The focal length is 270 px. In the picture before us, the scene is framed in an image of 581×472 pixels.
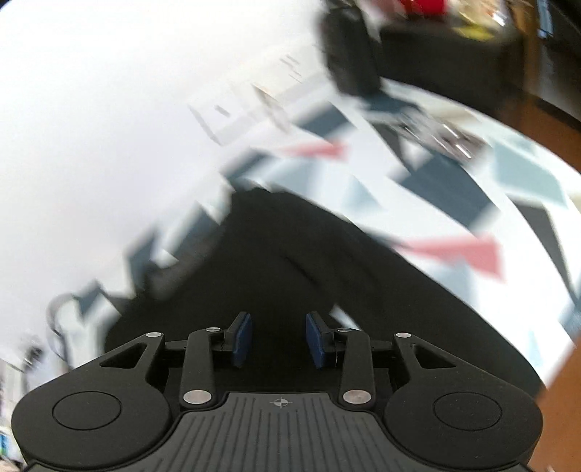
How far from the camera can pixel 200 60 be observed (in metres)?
0.377

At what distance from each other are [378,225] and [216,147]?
0.345 metres

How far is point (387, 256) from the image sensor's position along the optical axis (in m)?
0.298

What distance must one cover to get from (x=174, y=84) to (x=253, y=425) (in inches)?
19.80

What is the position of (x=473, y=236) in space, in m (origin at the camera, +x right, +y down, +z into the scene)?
(0.240, -0.023, 0.272)

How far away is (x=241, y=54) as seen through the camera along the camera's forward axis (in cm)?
40.2

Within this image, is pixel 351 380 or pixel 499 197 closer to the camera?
pixel 351 380

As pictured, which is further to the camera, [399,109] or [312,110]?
[312,110]

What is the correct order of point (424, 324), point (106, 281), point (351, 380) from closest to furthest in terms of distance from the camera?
1. point (351, 380)
2. point (424, 324)
3. point (106, 281)

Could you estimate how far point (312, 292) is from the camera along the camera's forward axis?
0.307m

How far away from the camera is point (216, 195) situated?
1.693ft

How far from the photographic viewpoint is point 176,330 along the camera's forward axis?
351 mm

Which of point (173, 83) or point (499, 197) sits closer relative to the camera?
point (499, 197)

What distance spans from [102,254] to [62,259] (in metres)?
0.100

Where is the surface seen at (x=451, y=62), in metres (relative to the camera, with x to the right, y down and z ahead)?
(0.337, -0.371, 0.349)

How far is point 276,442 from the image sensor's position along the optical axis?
0.044 m

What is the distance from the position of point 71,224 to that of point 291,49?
0.557 meters

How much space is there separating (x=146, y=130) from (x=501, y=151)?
60.6 cm

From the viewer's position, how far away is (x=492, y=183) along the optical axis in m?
0.292

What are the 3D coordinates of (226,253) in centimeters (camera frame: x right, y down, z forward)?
(-7.4, -0.1, 39.1)

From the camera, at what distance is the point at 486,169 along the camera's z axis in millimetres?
306

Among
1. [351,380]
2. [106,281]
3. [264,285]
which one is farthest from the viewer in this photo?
[106,281]

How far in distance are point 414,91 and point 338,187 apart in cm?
33.6
